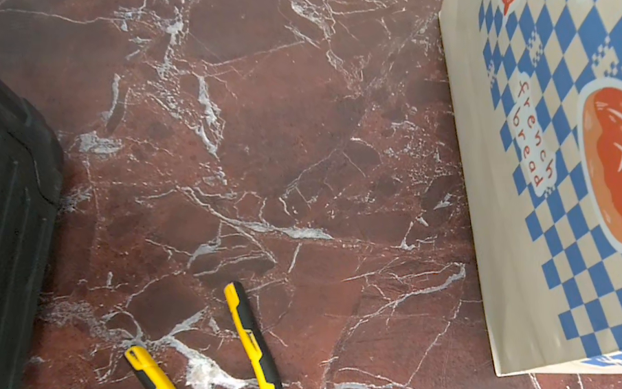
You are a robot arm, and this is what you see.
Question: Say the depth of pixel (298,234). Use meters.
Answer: Approximately 0.335 meters

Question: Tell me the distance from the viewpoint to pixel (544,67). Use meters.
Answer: Approximately 0.194 meters

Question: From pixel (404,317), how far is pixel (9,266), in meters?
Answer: Approximately 0.243 meters

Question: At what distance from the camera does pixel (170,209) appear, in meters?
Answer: Approximately 0.348 meters

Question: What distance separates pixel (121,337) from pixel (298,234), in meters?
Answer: Approximately 0.135 meters

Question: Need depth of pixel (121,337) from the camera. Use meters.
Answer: Approximately 0.314 meters

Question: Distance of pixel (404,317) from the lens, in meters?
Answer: Approximately 0.307 meters

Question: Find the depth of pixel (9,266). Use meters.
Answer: Approximately 0.285 meters

